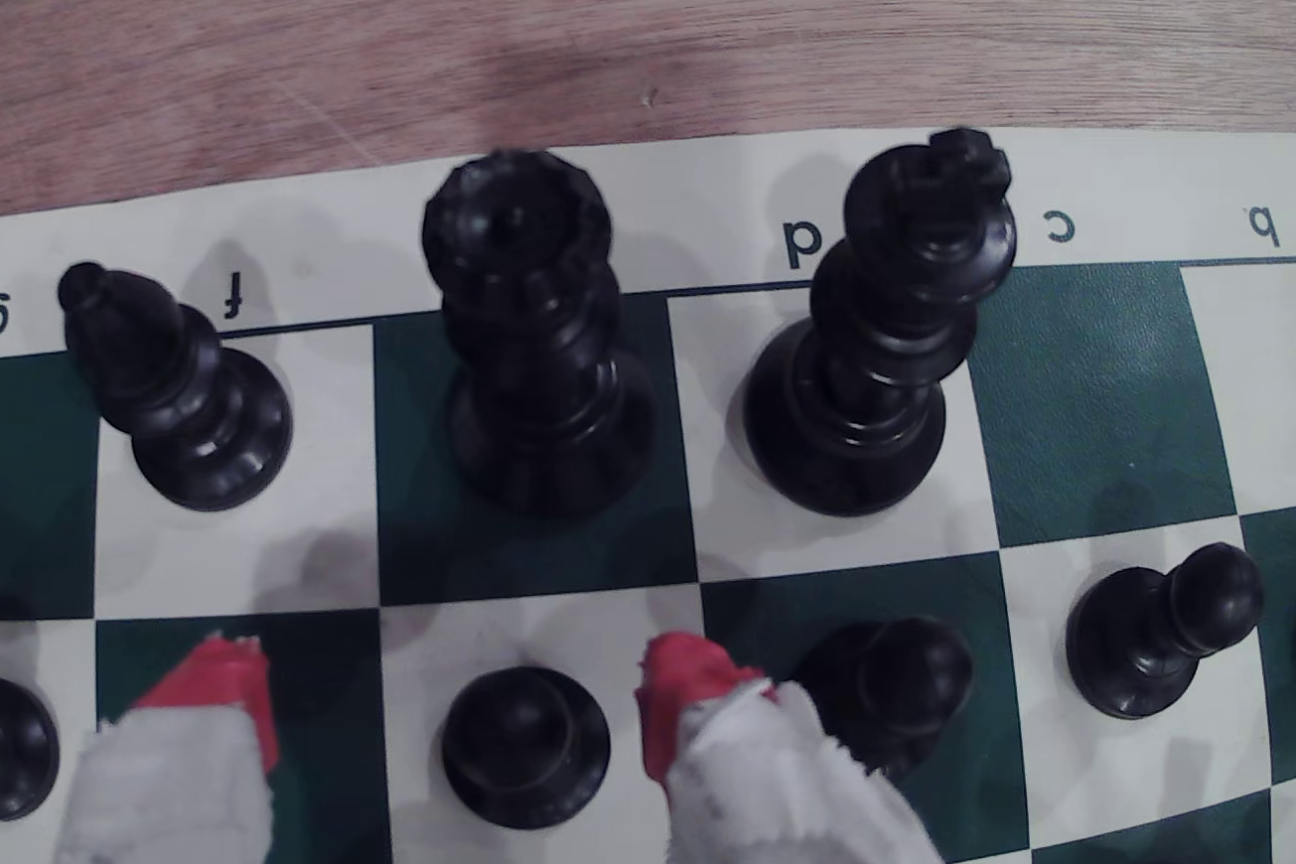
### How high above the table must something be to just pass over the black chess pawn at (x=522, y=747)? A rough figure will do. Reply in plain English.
Its top is 3 cm up.

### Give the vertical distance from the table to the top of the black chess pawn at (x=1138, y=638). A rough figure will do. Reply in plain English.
It reaches 3 cm.

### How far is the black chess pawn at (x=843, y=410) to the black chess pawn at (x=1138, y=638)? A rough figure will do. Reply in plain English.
Roughly 4 cm.

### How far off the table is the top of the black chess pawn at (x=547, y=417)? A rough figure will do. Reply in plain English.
Its top is 5 cm up.

